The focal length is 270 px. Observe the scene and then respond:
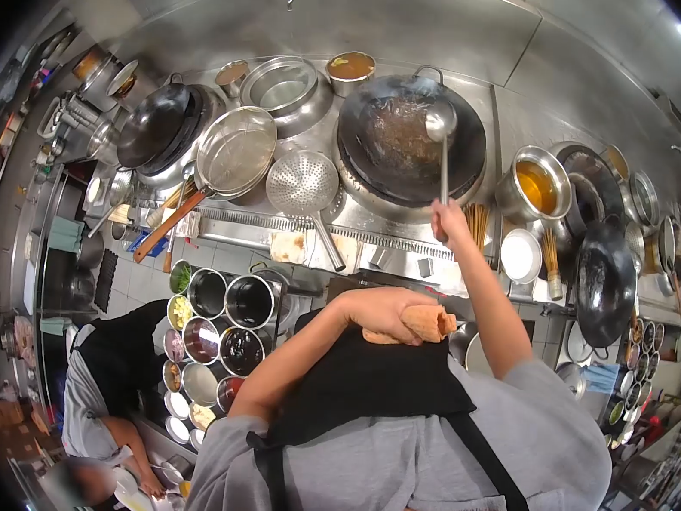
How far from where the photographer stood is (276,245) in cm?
83.1

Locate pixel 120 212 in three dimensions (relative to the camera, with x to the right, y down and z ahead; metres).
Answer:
(-1.112, -0.224, 0.978)

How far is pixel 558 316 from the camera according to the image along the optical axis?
1315 mm

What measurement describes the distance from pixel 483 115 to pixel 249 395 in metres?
1.244

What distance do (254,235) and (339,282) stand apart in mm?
818

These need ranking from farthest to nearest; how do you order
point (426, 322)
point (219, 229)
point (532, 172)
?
point (219, 229) > point (532, 172) > point (426, 322)

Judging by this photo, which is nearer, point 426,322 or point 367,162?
point 426,322

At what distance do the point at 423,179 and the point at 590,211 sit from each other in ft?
3.087

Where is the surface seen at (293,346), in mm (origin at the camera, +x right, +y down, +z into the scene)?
(-70, 134, 371)

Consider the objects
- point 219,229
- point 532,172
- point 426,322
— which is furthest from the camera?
point 219,229

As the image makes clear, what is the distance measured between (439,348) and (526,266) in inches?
23.71

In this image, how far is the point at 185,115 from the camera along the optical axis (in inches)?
34.00

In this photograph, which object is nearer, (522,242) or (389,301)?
(389,301)

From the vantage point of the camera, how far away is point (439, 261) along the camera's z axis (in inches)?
31.28

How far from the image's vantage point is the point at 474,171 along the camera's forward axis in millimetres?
749

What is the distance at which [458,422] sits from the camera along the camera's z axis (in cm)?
19.0

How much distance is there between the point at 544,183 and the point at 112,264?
123.30 inches

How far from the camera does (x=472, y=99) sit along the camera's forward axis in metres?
0.919

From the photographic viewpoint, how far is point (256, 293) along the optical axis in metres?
0.868

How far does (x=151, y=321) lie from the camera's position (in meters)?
1.740

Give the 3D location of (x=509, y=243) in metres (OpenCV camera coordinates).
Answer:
(0.521, -0.039, 0.700)

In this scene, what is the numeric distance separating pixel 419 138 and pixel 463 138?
15.0 centimetres
